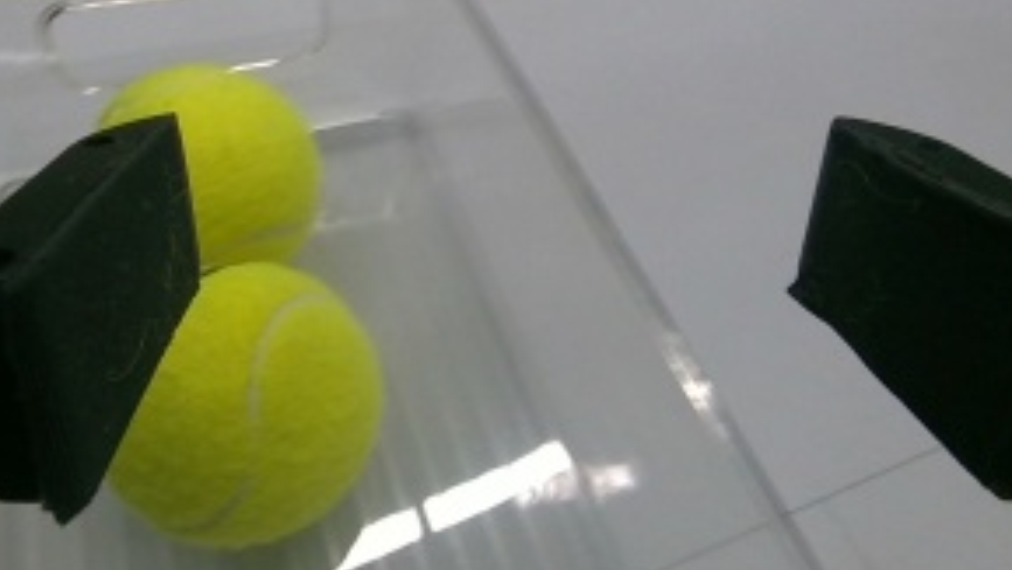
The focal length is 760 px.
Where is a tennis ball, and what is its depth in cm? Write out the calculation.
Pixel: (246, 442)
Edge pixels: (196, 544), (325, 288)
Span in pixels = sqrt((325 - 196)**2 + (544 - 288)**2) = 287 px
Actual span ~ 6.3 cm
Depth = focal length * actual span / span in pixels = 760 * 6.3 / 287 = 16.7 cm
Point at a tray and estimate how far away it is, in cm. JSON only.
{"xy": [558, 512], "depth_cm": 21.0}
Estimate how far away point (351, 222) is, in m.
0.261
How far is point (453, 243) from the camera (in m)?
0.262
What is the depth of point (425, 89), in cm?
30.3
